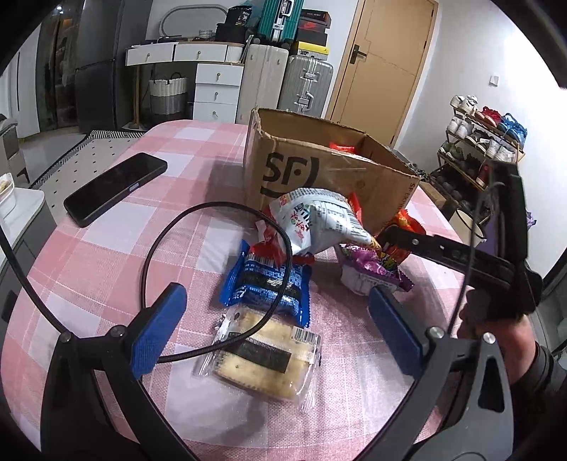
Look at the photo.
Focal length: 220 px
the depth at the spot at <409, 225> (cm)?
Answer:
21.9 centimetres
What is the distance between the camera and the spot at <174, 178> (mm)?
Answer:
289 millimetres
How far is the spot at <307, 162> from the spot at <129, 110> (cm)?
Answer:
207.7 centimetres
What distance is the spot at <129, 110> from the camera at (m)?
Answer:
1.436 metres
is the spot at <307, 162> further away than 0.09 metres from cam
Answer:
Yes
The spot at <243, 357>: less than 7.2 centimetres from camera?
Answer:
No
